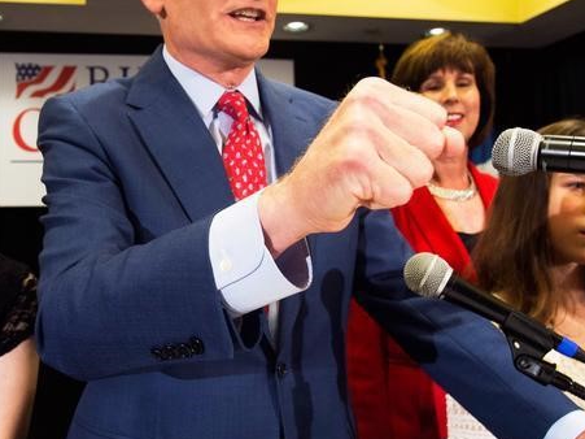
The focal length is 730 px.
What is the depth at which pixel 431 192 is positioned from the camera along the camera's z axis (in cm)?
227

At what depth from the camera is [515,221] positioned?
6.17 ft

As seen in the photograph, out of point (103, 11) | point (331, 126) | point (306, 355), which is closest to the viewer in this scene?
point (331, 126)

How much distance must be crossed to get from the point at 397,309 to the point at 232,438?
324mm

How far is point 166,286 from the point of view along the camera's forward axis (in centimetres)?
79

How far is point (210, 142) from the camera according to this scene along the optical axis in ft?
3.66

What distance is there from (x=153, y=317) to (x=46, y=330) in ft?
0.55

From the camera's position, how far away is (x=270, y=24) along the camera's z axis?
1.19m

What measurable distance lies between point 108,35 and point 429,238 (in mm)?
3650

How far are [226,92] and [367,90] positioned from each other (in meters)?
0.58

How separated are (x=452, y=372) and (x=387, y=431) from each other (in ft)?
2.54

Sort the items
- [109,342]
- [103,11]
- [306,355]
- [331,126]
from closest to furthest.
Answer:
[331,126]
[109,342]
[306,355]
[103,11]

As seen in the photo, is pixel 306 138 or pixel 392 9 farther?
pixel 392 9

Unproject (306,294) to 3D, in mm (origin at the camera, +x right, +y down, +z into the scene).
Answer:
(21, 113, 1121)

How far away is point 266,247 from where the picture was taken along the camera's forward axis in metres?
0.76

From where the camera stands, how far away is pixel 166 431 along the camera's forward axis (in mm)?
1023

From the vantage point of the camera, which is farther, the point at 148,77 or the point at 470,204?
the point at 470,204

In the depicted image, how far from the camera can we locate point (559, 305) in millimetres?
1844

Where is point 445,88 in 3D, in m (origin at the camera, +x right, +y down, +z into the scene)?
(0.49, -0.42, 2.39)

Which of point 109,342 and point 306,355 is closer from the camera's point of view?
point 109,342

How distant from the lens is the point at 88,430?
1085 millimetres

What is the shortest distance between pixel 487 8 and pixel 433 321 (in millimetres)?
4298

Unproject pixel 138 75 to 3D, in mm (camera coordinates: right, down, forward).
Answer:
(-261, -242, 1218)
